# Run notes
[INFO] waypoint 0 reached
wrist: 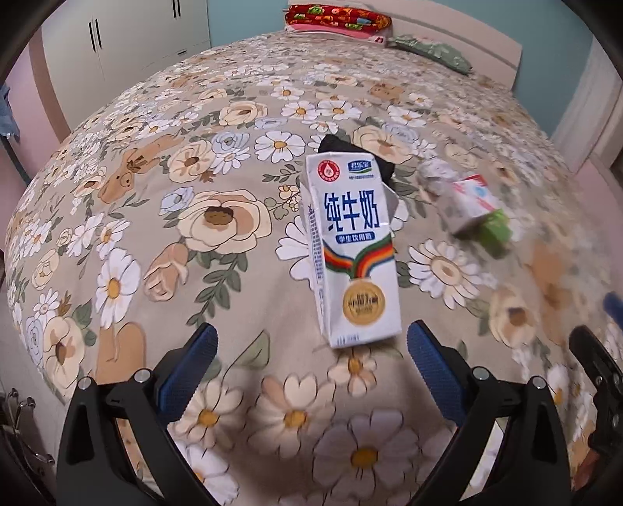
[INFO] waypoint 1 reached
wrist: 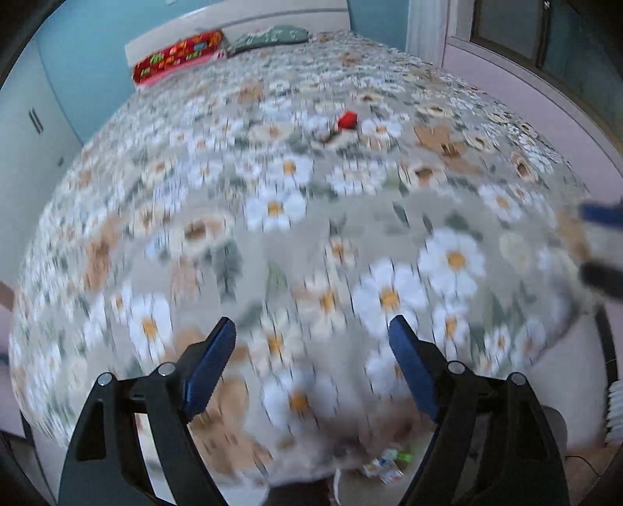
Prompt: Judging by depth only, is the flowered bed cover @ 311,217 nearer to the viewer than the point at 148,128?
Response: Yes

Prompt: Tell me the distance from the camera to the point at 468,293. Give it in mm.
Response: Roughly 200 mm

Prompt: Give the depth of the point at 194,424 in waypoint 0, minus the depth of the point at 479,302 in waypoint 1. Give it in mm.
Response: -75 mm

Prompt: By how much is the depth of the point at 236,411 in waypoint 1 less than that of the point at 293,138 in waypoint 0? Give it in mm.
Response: 115 mm

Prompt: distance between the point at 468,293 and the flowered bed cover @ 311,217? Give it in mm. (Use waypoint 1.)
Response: Roughly 191 mm

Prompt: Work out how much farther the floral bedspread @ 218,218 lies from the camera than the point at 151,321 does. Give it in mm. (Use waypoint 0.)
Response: Roughly 59 mm

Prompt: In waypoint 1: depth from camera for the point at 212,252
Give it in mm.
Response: Roughly 257 mm

